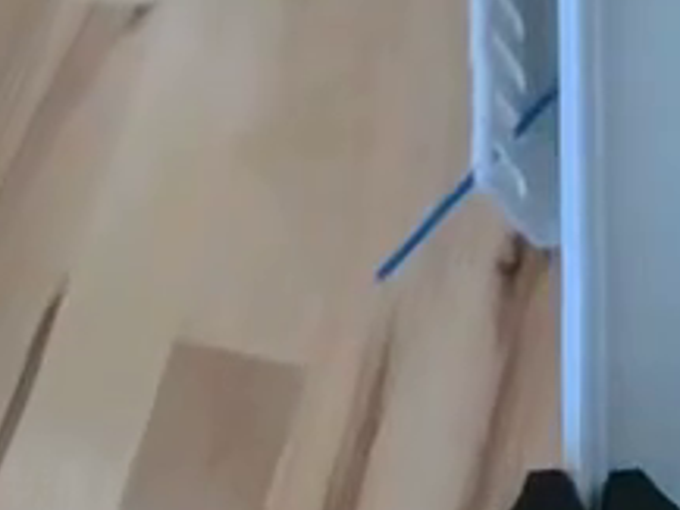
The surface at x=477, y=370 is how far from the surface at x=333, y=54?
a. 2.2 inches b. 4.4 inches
b. 4.4 inches
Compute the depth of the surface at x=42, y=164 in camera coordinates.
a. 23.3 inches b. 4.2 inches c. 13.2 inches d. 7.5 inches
c. 13.2 inches
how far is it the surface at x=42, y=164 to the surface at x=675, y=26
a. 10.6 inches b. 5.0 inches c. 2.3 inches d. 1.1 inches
a. 10.6 inches
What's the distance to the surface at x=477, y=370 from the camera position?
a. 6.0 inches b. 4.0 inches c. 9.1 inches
c. 9.1 inches
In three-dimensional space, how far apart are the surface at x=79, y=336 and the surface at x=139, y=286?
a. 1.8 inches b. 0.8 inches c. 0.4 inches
b. 0.8 inches
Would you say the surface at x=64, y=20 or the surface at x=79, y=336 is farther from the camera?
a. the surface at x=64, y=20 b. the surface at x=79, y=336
a. the surface at x=64, y=20
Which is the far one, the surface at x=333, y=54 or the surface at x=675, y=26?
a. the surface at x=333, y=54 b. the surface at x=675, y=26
a. the surface at x=333, y=54
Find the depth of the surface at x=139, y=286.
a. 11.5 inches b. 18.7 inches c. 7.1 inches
a. 11.5 inches
